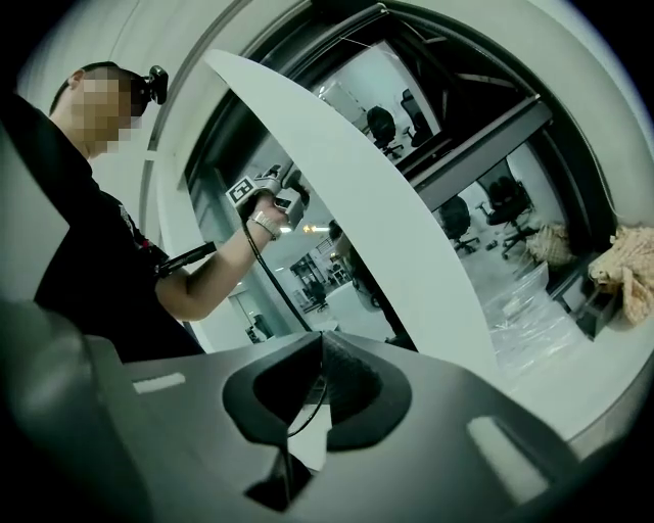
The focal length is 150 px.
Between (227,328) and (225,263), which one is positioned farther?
(227,328)

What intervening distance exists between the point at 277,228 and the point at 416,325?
0.944 feet

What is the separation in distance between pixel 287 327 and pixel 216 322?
1.396ft

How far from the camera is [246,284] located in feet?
3.146

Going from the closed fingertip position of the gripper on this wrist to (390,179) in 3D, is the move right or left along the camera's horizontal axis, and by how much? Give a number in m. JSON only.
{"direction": "right", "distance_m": 0.076}

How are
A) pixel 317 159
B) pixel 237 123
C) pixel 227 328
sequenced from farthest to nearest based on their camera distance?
pixel 237 123, pixel 227 328, pixel 317 159

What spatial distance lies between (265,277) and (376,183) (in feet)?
3.149

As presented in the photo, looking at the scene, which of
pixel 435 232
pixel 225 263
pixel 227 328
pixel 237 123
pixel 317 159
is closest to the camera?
pixel 435 232

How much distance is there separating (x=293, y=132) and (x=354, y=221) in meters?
0.166

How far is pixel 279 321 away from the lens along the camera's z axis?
0.914 metres

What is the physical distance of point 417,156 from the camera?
0.877 meters

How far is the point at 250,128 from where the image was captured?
901mm

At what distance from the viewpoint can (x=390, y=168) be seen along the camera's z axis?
148 millimetres

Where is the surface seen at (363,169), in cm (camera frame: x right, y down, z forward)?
(4.1, -10.1, 16.1)

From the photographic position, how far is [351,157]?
16.5 cm

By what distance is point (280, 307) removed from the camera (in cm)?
93.1

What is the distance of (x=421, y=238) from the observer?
0.147 meters

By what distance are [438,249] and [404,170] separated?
109.0 cm

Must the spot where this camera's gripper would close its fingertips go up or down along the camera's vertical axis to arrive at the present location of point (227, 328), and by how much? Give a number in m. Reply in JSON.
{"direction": "down", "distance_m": 0.286}

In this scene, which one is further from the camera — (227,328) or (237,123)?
(237,123)

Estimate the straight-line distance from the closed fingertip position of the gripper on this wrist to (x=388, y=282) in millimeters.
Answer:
103

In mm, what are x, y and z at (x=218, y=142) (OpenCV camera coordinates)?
(-918, -969, 968)

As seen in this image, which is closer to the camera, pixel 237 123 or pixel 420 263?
pixel 420 263

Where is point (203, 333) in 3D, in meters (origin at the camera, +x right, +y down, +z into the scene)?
(-0.542, 0.337, 0.536)

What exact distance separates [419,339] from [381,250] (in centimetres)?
12.2

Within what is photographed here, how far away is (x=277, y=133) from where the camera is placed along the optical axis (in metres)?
0.204

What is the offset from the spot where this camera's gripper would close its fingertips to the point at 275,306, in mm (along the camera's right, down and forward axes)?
(-315, 258, 810)
